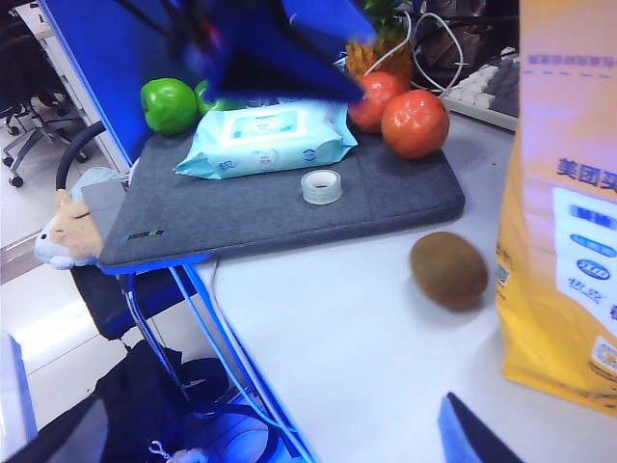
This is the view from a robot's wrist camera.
Input: Point to the kiwifruit, then give the depth in cm. Format: JSON
Output: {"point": [448, 271], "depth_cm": 37.2}
Input: Find any bag and give the pixel. Format: JSON
Output: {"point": [569, 222]}
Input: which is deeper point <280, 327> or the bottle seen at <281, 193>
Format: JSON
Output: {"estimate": null}
